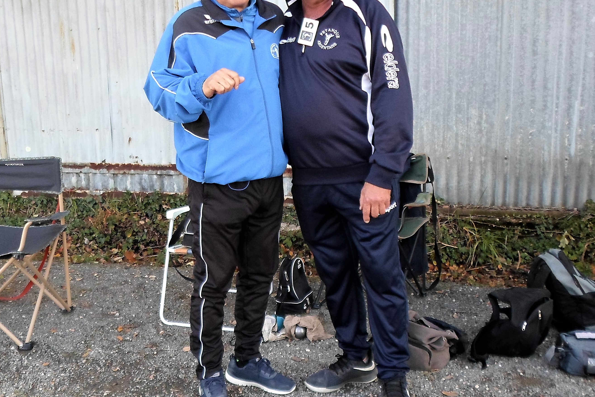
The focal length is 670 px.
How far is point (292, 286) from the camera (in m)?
3.371
